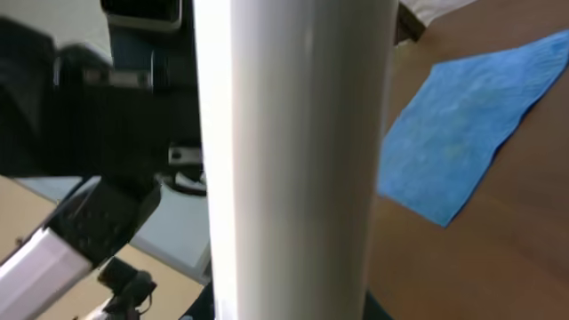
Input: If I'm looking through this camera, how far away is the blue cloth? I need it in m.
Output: Looks like 0.48 metres.
